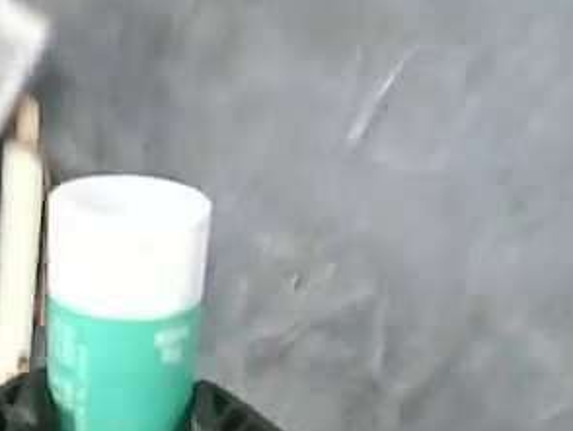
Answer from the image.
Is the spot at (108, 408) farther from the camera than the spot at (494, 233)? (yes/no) No
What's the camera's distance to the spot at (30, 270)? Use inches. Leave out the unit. 8.5
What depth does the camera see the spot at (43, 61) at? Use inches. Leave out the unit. 9.5
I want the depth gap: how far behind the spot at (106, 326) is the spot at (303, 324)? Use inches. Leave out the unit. 4.9
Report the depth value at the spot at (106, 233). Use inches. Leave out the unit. 4.6
